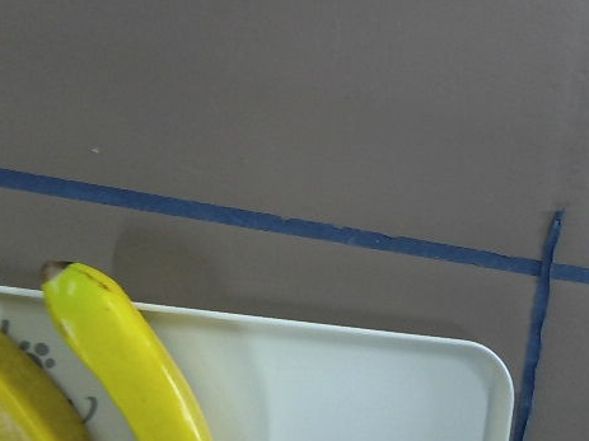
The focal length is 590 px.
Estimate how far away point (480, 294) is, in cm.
36.3
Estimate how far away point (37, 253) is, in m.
0.32
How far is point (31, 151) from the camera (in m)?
0.32
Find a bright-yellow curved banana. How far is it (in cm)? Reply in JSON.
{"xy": [96, 315], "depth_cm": 28.2}
